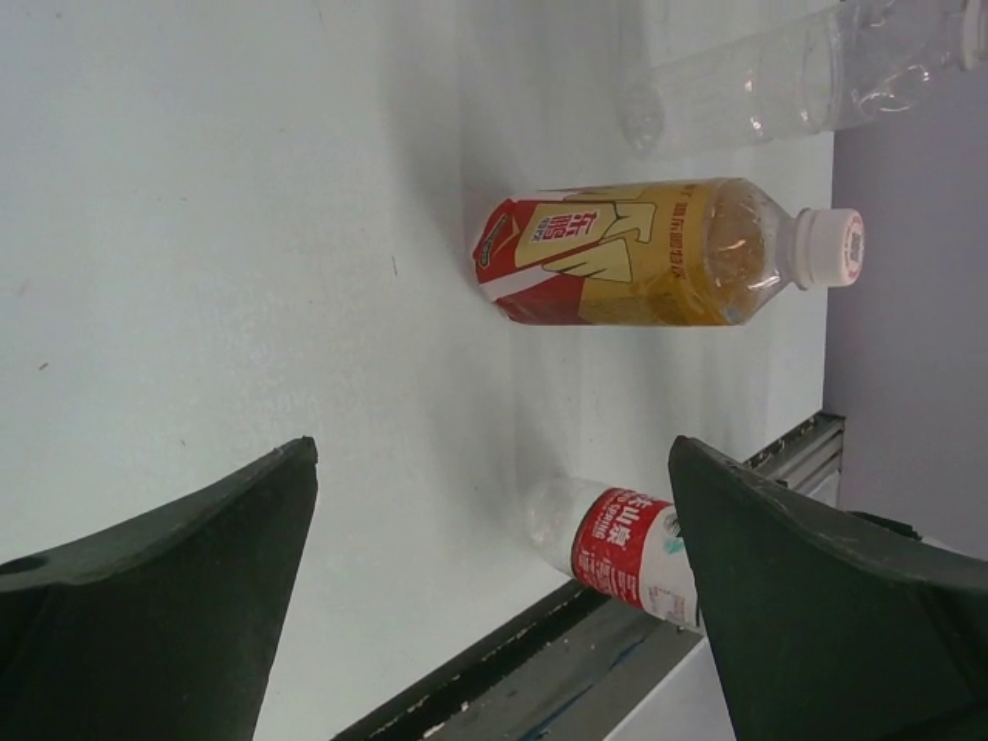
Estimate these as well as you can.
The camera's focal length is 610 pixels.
Determine whether the gripper fingers lie to the left or right of the bottle near column 695, row 253 in image coordinates. Answer in JSON.
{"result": "left"}
Identify the direction, left or right, in which the white cap near column 828, row 253 must move to be horizontally centred in the picture. Answer in JSON.
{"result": "left"}
